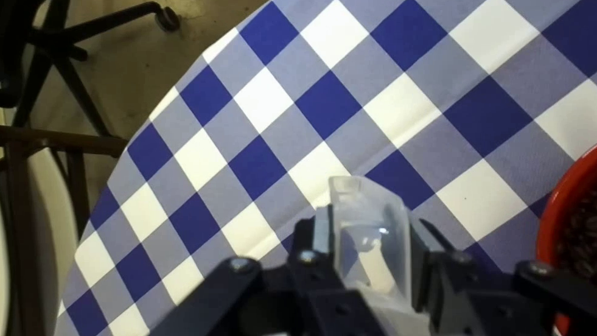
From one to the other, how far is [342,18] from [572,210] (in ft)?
0.715

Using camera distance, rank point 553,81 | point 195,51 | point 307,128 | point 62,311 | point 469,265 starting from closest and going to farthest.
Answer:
point 469,265
point 553,81
point 307,128
point 62,311
point 195,51

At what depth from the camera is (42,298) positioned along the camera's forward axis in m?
0.879

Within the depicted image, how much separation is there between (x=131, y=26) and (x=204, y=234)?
43.41 inches

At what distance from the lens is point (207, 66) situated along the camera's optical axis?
16.43 inches

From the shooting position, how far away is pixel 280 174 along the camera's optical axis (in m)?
0.382

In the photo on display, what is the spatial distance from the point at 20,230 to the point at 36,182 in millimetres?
117

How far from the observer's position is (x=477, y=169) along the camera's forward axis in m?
0.326

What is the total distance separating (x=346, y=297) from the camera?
0.333ft

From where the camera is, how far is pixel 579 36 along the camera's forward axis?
0.310 m

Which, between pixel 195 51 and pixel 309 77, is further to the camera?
pixel 195 51

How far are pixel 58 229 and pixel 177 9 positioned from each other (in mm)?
686

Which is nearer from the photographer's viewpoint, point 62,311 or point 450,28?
point 450,28

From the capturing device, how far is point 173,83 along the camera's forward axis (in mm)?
1242

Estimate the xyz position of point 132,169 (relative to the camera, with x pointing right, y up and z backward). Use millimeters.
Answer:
(-167, -1, -442)

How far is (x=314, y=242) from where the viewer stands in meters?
0.139

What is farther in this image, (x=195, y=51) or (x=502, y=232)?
(x=195, y=51)

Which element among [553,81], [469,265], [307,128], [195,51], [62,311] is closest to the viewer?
[469,265]

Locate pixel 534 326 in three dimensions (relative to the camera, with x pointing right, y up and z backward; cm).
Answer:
(4.9, -3.3, -9.4)

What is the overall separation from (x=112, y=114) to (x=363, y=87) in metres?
1.151

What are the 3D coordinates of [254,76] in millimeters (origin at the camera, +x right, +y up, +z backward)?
(-39, 81, -398)

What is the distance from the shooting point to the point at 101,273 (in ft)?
1.477

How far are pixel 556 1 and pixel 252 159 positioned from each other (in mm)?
251
